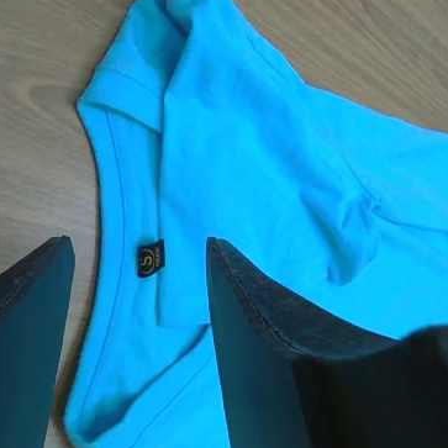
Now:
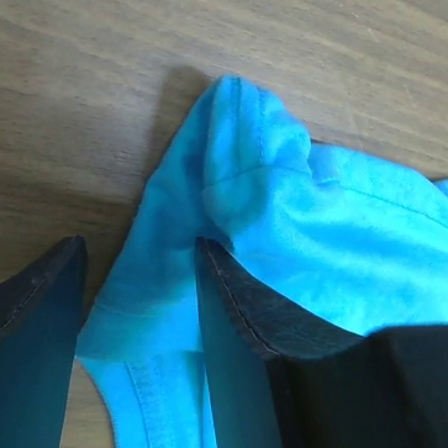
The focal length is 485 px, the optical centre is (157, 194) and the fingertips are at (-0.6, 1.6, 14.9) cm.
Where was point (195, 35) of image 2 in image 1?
out of view
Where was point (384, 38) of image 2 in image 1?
out of view
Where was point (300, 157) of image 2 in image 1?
[228, 6]
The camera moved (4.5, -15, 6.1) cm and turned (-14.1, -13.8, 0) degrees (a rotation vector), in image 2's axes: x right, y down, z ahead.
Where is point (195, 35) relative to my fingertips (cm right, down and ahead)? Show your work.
Same point in image 1: out of view, so can't triangulate
Depth ~ 14.9 cm
Right of the camera = (x - centre x) * depth / focal length = (195 - 157) * 14.9 / 485 = 1.2 cm
Down from the camera = (y - centre y) * depth / focal length = (35 - 194) * 14.9 / 485 = -4.9 cm
Offset = (right, down, depth) - fingertips = (1.2, -4.9, 14.9) - (-0.6, 1.6, 14.9) = (1.8, -6.5, 0.0) cm
Between the fingers? no
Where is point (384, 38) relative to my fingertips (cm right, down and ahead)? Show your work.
Same point in image 1: out of view, so can't triangulate
Depth ~ 17.4 cm
Right of the camera = (x - centre x) * depth / focal length = (384 - 157) * 17.4 / 485 = 8.1 cm
Down from the camera = (y - centre y) * depth / focal length = (38 - 194) * 17.4 / 485 = -5.6 cm
Offset = (right, down, depth) - fingertips = (8.1, -5.6, 17.4) - (-0.6, 1.6, 14.9) = (8.7, -7.2, 2.5) cm
Between the fingers? no
